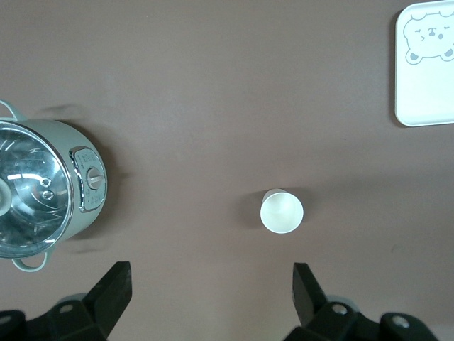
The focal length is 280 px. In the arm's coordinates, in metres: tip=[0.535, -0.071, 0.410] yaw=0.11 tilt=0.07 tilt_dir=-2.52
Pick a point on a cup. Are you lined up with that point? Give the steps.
Cup: pixel (281, 209)
Spot straight below the gripper: (235, 179)
Offset right in the image ≈ 0.084 m
Offset up in the image ≈ -0.043 m
Image right, in the arm's axes = (cos(yaw), sin(yaw)) = (cos(0.11), sin(0.11)) = (0.994, 0.110)
Image up, in the arm's axes = (-sin(yaw), cos(yaw)) = (-0.110, 0.994)
Move = offset right * image right + offset up * image up = 0.084 * (0.994, 0.110) + (-0.043) * (-0.110, 0.994) = (0.088, -0.034) m
New position = tip + move = (0.535, -0.071) + (0.088, -0.034) = (0.623, -0.105) m
Distance to move = sqrt(0.088^2 + (-0.034)^2) = 0.094 m
Lined up (within 0.02 m)? 0.094 >= 0.02, so no
